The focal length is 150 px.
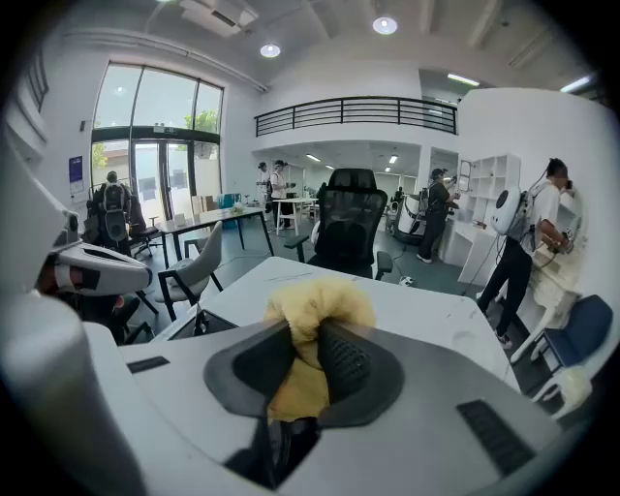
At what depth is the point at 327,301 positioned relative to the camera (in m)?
0.094

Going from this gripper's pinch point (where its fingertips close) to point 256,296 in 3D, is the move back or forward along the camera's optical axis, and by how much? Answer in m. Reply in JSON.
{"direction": "forward", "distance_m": 0.231}

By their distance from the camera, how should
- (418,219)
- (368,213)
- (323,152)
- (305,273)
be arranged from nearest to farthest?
(305,273) → (368,213) → (418,219) → (323,152)

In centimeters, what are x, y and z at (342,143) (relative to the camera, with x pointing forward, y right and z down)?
(374.8, 100.6, -302.6)

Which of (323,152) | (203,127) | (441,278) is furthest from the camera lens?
(323,152)

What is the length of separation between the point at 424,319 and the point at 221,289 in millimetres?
1420

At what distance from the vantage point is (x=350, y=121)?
3115 millimetres

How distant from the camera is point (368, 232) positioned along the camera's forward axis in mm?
1031

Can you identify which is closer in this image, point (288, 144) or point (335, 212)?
point (335, 212)

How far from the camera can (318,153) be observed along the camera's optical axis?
458.3cm

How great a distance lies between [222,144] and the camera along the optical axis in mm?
3548

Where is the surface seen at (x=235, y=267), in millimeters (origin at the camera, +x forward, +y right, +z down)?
(1877, -990, 292)

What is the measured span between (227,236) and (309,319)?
3.461 metres

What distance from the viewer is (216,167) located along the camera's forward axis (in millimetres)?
3804

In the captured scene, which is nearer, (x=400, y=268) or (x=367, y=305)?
(x=367, y=305)

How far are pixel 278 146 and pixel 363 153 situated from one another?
9.163 ft

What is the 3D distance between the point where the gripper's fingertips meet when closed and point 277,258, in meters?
0.426

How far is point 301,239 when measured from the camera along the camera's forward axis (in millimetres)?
971

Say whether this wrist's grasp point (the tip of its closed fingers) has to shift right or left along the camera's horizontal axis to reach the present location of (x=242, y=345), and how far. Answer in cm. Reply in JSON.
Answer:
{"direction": "left", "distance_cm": 2.5}

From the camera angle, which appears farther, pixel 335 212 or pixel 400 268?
pixel 400 268

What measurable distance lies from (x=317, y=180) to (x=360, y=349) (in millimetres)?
5613

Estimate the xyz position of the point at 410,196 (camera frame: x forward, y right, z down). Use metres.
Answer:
(2.606, 2.121, -1.048)

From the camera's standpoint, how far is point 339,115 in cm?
316.2

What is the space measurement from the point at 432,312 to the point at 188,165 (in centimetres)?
502.9

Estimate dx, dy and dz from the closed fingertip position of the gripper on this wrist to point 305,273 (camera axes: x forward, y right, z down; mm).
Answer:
(332, -1, 29)

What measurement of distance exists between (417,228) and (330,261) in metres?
2.588

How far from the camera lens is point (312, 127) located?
11.482ft
